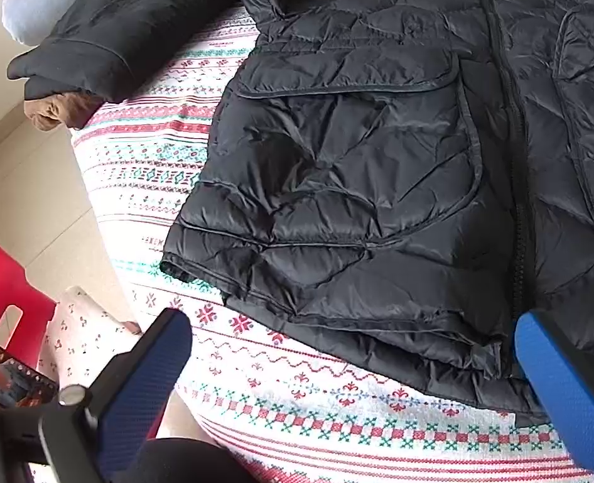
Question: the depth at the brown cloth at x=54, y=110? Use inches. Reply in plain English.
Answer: The depth of the brown cloth at x=54, y=110 is 17.7 inches.

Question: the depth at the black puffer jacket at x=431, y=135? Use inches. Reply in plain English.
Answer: The depth of the black puffer jacket at x=431, y=135 is 9.4 inches.

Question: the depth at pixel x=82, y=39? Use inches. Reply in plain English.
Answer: The depth of pixel x=82, y=39 is 17.7 inches.

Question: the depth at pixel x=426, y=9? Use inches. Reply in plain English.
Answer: The depth of pixel x=426, y=9 is 14.4 inches.

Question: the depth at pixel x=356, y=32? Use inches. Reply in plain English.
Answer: The depth of pixel x=356, y=32 is 14.5 inches.

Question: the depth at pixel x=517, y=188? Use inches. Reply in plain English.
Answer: The depth of pixel x=517, y=188 is 8.8 inches.

